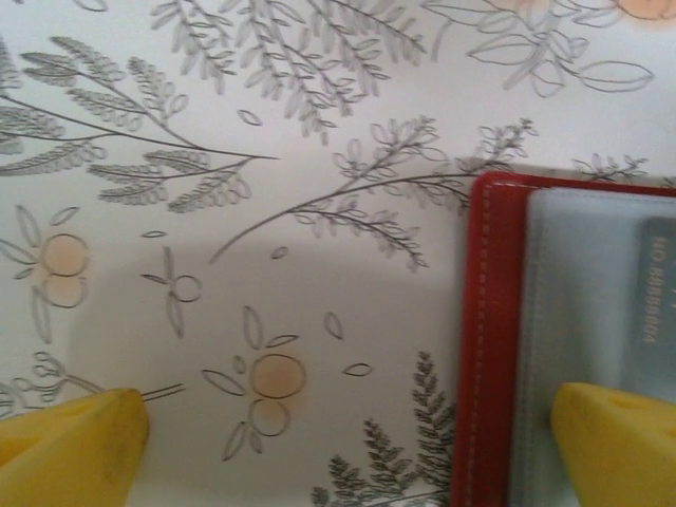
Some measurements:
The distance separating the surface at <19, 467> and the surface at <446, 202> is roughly 9.7 centimeters.
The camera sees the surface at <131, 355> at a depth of 9.7 centimeters.
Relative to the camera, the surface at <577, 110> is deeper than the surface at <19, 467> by 4.6 centimeters.
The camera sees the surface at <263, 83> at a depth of 10.1 centimeters.
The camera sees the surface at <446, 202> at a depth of 10.4 centimeters.
